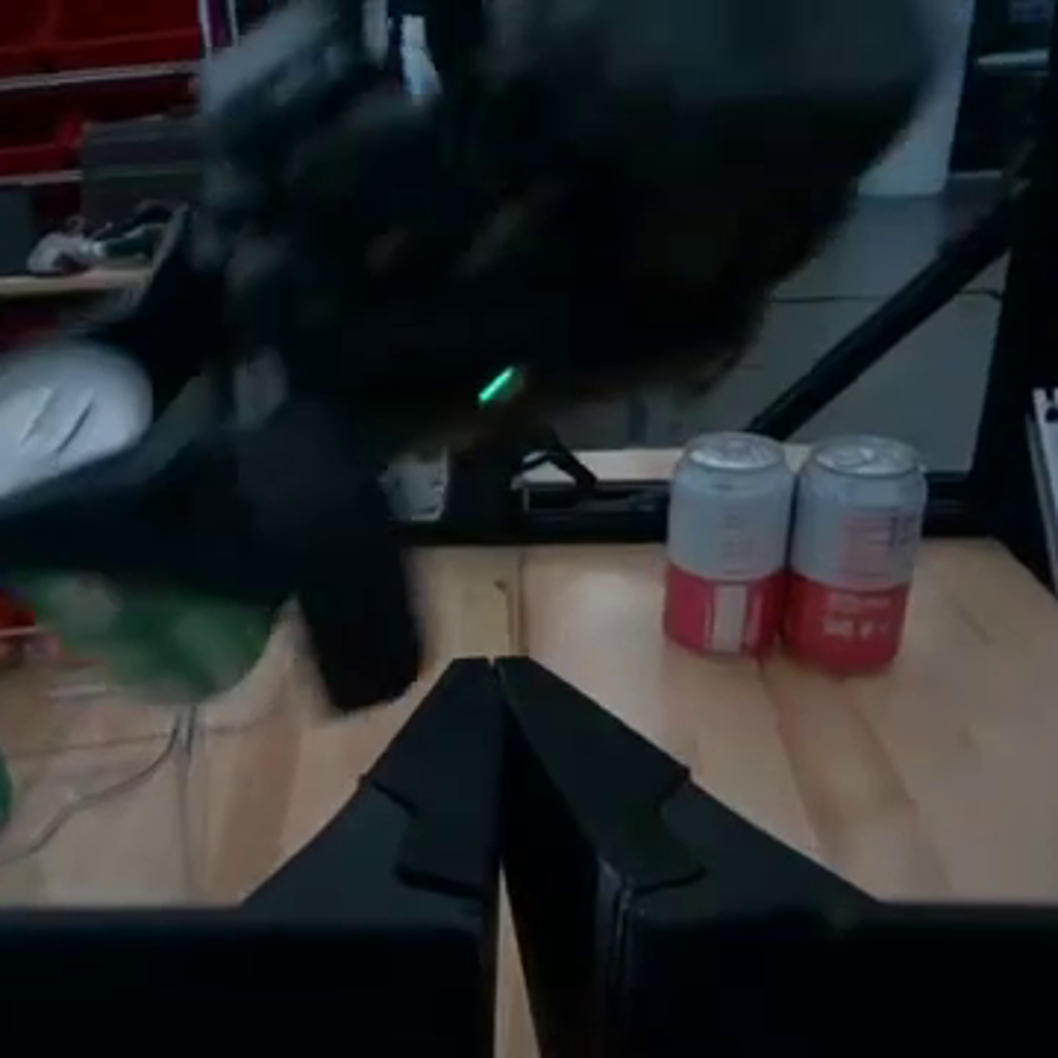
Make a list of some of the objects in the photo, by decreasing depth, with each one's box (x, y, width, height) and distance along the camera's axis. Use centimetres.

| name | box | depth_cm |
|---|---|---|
| white and red can | [664, 432, 130, 223] | 51.8 |
| white and red can | [785, 435, 144, 238] | 49.9 |

